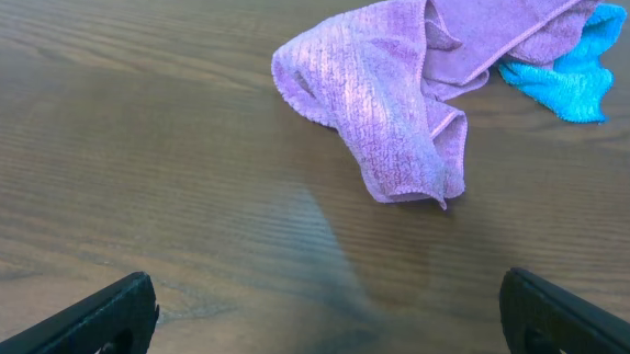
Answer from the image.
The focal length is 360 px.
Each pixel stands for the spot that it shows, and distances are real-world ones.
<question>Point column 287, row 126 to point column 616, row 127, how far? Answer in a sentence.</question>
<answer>They're about 294 millimetres apart.</answer>
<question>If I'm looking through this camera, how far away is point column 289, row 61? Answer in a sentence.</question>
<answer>It's 259 millimetres away.</answer>
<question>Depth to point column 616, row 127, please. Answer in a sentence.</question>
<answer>Point column 616, row 127 sits about 311 millimetres away.</answer>
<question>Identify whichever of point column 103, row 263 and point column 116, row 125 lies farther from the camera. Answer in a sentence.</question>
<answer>Point column 116, row 125 is farther.</answer>
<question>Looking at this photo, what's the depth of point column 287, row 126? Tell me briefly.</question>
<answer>Somewhere near 286 millimetres.</answer>
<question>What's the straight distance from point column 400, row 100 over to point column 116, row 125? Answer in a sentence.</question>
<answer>The distance is about 215 millimetres.</answer>
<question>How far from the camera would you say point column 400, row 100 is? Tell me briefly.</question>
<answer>Close to 250 millimetres.</answer>
